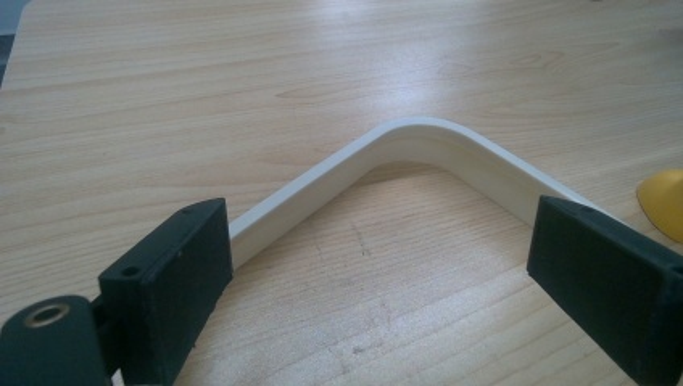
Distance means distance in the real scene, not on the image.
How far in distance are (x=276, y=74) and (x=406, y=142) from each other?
0.115 metres

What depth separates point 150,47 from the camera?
254 mm

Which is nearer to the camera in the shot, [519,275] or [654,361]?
[654,361]

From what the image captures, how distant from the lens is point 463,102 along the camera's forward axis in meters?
0.249

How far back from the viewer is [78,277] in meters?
0.148

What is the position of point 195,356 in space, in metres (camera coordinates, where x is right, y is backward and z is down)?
(-0.056, -0.133, 0.063)

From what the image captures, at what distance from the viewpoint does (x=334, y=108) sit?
231 millimetres

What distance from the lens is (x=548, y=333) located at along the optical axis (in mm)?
151

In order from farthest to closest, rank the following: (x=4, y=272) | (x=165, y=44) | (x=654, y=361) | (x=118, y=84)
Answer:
(x=165, y=44) > (x=118, y=84) > (x=4, y=272) > (x=654, y=361)

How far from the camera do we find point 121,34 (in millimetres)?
261

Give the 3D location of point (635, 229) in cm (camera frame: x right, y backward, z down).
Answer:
(16.3, -19.2, 2.0)

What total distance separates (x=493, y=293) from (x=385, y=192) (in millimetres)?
73

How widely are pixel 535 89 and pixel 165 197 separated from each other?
0.879 feet

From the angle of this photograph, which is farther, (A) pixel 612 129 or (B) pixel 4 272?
(A) pixel 612 129

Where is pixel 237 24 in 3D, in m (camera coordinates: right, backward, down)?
(-0.086, -0.284, -0.138)

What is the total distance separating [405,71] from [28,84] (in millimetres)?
250

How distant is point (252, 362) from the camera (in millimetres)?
134

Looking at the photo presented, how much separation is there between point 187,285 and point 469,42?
309 millimetres

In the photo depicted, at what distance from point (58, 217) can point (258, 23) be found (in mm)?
207

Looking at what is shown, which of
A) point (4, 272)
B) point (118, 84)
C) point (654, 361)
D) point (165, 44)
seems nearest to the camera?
point (654, 361)

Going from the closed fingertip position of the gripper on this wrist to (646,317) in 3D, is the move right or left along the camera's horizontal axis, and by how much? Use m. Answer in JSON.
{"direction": "right", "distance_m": 0.047}

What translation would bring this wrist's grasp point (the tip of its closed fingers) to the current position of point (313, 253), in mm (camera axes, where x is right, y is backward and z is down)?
(-23, -51, 21)

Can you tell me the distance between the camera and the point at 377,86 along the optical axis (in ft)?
0.822

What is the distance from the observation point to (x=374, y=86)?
0.250 meters

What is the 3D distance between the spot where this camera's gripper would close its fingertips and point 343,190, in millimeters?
77

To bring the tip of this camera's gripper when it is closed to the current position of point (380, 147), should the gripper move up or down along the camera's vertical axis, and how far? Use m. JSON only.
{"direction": "up", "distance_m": 0.031}

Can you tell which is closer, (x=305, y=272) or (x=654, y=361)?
(x=654, y=361)
